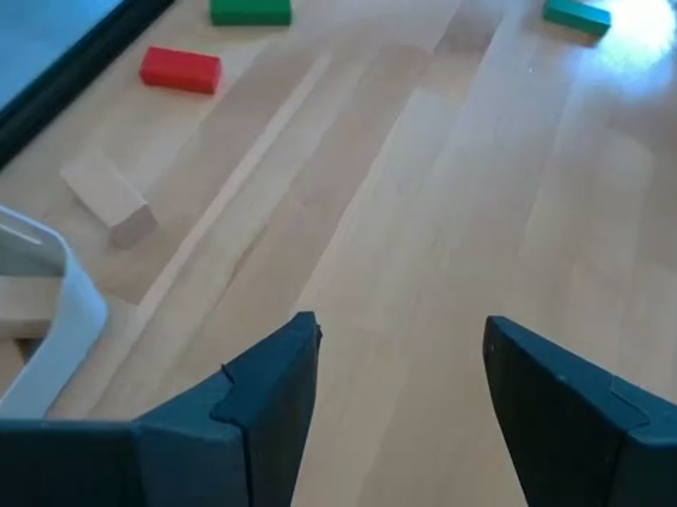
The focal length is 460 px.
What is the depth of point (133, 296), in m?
0.313
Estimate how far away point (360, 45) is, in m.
0.446
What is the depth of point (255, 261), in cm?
33.7
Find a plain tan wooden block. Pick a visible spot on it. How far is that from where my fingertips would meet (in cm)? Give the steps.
Where the fingertips would meet: pixel (403, 338), depth ~ 11.0 cm
Plain tan wooden block: pixel (100, 188), depth ~ 31.2 cm
Forward = object depth - fingertip depth = 31.2 - 11.0 = 20.2 cm
Right of the fingertips ~ -18.9 cm
Down from the fingertips ~ -6.8 cm
Total distance = sqrt(forward**2 + right**2 + down**2) = sqrt(20.2**2 + (-18.9)**2 + (-6.8)**2) = 28.5 cm
